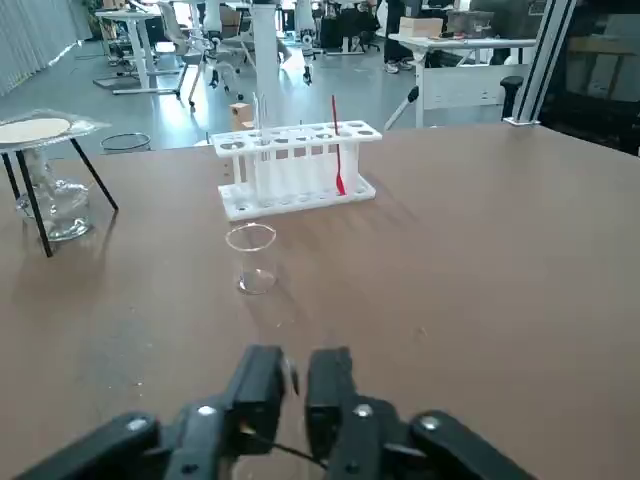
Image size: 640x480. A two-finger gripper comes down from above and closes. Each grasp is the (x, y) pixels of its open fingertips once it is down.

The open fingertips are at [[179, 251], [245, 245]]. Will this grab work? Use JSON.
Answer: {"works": false, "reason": "finger_hits_object"}

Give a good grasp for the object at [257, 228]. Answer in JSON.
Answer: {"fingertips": [[219, 261], [286, 254]]}

